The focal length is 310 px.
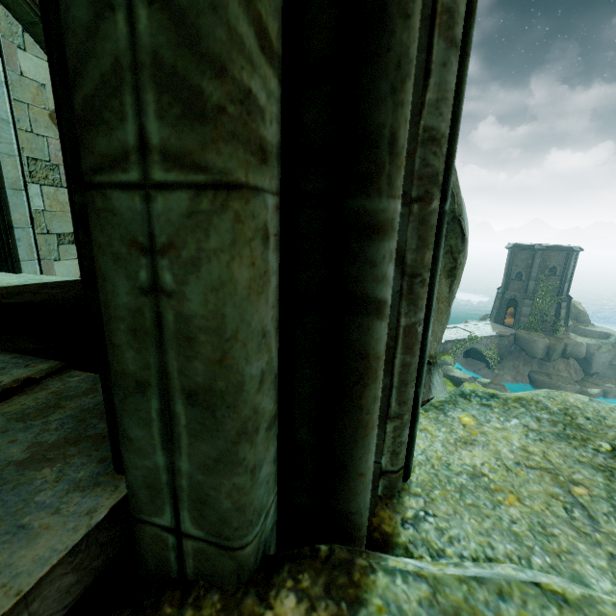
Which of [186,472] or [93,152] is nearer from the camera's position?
[93,152]

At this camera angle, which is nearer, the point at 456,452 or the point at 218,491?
the point at 218,491

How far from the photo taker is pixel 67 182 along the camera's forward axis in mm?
1437

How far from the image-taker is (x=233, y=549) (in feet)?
1.97

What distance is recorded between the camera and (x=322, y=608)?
569mm

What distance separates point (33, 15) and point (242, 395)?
7.36 m

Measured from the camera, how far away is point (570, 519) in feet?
2.97

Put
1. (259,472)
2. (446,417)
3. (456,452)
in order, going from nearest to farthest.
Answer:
1. (259,472)
2. (456,452)
3. (446,417)

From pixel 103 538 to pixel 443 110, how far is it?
129cm

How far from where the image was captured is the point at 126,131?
447 mm

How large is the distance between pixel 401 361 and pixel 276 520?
1.68ft

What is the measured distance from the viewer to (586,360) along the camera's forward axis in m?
34.4

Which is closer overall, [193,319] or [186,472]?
[193,319]

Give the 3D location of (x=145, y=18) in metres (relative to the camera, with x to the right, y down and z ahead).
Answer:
(-0.21, -0.38, 0.40)

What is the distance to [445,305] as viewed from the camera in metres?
2.12

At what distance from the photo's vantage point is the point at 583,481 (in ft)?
3.35

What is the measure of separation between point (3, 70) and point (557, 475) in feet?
40.4

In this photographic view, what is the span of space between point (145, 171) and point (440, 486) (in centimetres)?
116

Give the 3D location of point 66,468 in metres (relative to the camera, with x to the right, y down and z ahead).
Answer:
(-0.69, 0.46, 0.88)

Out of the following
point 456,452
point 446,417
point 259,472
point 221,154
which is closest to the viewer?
point 221,154

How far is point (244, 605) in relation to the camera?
1.92 ft

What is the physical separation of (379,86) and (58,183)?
11.8 m

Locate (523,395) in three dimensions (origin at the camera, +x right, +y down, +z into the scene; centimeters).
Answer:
(100, 41, 143)
